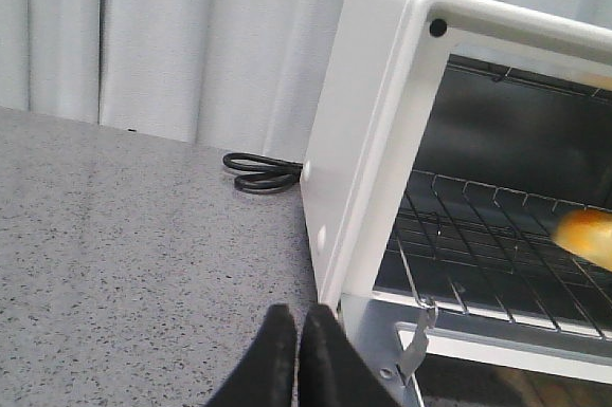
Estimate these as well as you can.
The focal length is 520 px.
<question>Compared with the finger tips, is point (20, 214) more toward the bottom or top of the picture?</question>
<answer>Top.</answer>
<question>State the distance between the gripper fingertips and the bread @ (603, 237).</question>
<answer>9.9 inches.</answer>
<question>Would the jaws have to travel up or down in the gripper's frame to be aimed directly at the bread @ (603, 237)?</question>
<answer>Down.</answer>
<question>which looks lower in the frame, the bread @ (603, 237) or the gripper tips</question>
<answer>The gripper tips.</answer>
